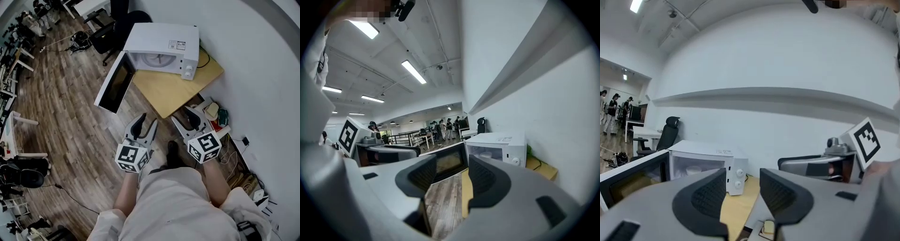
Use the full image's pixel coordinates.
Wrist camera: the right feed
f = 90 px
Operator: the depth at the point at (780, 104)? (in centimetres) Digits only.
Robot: 76.5
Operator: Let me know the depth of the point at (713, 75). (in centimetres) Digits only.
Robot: 88.6
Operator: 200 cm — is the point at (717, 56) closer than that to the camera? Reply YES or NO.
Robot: YES.
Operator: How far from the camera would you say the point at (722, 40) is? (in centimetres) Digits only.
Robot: 96.8
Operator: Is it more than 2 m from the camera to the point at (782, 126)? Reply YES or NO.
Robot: NO.
